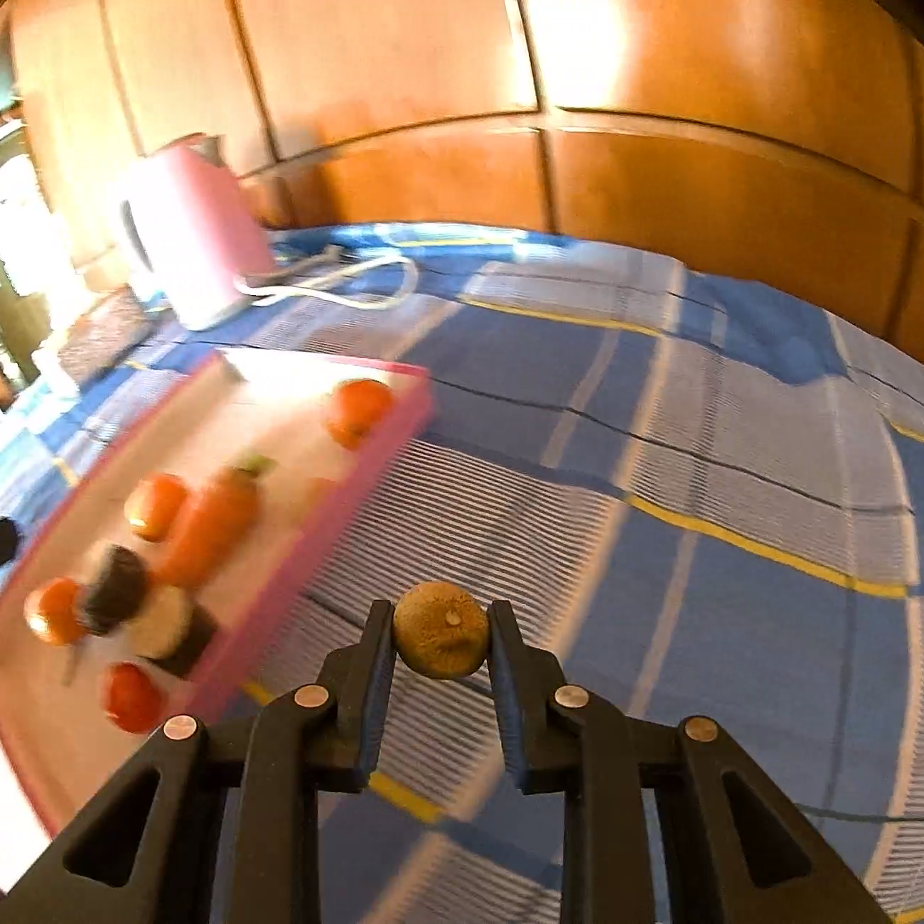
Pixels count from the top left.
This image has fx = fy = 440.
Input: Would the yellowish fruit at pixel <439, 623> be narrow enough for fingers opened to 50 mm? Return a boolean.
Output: True
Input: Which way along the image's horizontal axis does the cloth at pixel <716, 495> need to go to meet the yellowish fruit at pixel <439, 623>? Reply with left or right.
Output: left
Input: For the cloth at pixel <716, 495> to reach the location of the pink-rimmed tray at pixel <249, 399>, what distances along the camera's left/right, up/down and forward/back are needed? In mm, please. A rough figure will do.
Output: left 275, up 71 and forward 109
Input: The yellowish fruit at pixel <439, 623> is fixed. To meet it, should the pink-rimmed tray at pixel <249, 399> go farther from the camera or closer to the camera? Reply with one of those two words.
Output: closer
